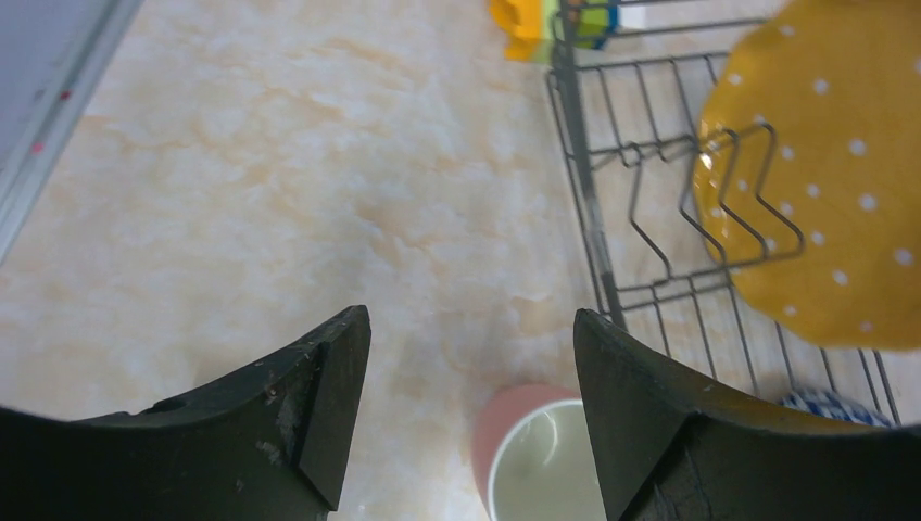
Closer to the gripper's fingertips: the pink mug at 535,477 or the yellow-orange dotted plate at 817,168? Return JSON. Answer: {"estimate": "pink mug"}
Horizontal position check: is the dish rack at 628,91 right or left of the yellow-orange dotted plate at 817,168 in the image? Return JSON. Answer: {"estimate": "left"}
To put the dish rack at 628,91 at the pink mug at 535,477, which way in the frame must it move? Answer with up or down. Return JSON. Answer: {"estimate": "down"}
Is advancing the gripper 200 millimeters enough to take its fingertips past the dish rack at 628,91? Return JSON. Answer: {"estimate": false}
